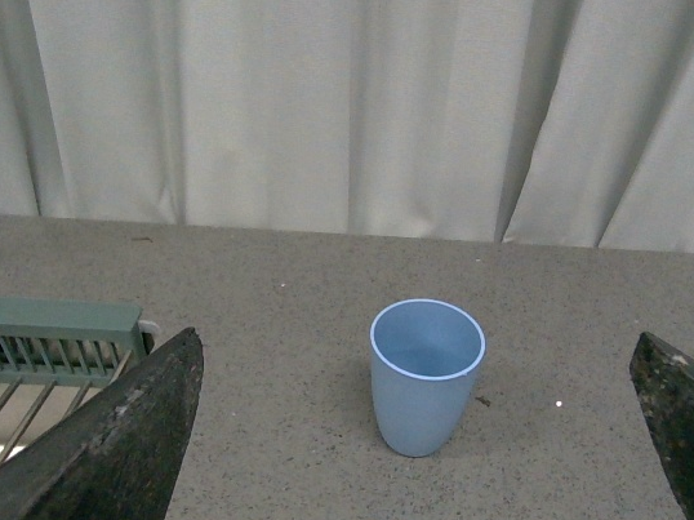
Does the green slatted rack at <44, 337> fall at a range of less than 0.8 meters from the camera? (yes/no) Yes
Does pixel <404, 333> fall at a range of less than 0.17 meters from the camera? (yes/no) No
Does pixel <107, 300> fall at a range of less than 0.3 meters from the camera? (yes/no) No
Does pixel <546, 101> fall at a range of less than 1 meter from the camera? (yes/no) Yes
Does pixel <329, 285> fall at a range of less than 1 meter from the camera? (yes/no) Yes
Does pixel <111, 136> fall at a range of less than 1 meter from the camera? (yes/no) Yes
